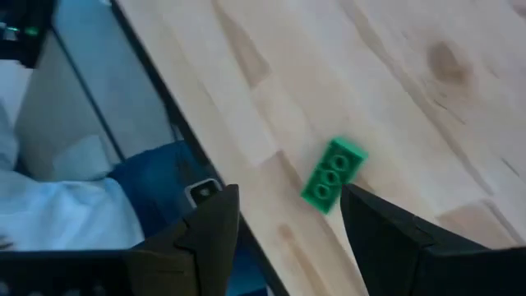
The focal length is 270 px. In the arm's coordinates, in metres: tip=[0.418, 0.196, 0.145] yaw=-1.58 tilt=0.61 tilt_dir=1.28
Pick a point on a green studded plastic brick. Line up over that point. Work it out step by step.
Green studded plastic brick: pixel (343, 157)
Spot straight below the gripper: (375, 143)
Gap right in the picture ≈ -0.019 m
Gap up in the picture ≈ -0.010 m
Picture right, in the arm's axes = (cos(yaw), sin(yaw)) = (cos(-1.58), sin(-1.58)) = (-0.009, -1.000)
Picture up, in the arm's axes = (-sin(yaw), cos(yaw)) = (1.000, -0.009)
Move = gap right × picture right + gap up × picture up = -0.019 × (-0.009, -1.000) + (-0.010) × (1.000, -0.009) = (-0.010, 0.019) m
Target = tip + move = (0.418, 0.196) + (-0.010, 0.019) = (0.408, 0.215) m
Distance to move = √((-0.010)² + 0.019²) = 0.021 m
Lined up already (within 0.02 m)? 0.021 ≥ 0.02, so no
